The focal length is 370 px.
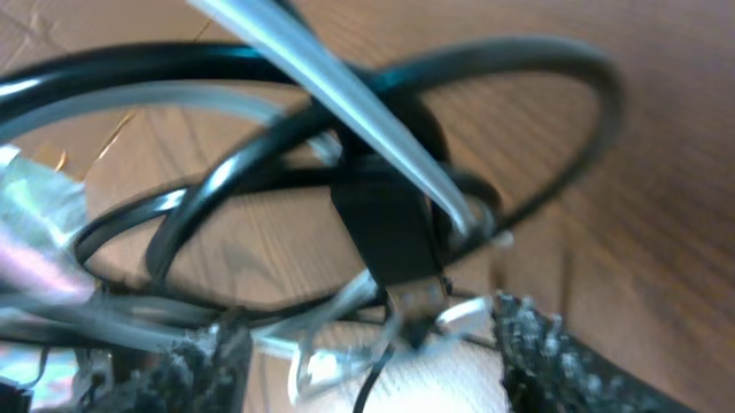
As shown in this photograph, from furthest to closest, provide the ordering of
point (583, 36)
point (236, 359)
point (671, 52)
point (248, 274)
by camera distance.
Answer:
point (248, 274), point (583, 36), point (671, 52), point (236, 359)

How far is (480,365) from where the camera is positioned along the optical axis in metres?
0.231

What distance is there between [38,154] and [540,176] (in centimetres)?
83.7

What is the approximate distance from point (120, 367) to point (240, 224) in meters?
0.198

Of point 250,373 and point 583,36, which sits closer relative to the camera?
point 583,36

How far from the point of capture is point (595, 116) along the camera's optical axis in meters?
0.252

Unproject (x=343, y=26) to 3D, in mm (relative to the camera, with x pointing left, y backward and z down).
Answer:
(24, -450, -216)

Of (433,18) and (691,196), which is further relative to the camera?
(433,18)

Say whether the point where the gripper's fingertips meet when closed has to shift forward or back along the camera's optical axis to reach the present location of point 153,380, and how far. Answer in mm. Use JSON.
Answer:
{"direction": "back", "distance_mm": 35}

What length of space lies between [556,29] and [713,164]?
0.499ft

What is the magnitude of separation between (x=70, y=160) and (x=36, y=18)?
244 millimetres

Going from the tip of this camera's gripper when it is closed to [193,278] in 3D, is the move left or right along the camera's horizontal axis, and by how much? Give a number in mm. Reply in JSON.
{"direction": "left", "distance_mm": 190}

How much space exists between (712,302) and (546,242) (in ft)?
0.271

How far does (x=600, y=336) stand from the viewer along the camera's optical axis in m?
0.205

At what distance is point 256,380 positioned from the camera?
1.037 ft

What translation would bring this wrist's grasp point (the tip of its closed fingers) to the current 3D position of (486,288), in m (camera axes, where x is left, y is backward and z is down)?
(-0.081, -0.152, 0.021)

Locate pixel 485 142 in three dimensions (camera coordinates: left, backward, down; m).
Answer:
(-0.094, -0.288, -0.048)

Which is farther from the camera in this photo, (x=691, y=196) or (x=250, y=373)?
(x=250, y=373)

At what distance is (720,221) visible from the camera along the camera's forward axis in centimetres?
19.7

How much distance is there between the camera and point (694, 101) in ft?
0.738

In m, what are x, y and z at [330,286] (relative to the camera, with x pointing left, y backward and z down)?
(0.028, -0.314, 0.068)

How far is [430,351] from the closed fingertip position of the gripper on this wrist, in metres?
0.174

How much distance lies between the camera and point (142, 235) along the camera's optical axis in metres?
0.506

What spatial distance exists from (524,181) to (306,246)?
7.64 inches

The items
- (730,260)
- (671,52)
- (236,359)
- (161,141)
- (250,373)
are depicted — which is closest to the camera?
(236,359)

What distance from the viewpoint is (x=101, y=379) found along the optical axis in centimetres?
38.1

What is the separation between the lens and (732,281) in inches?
7.32
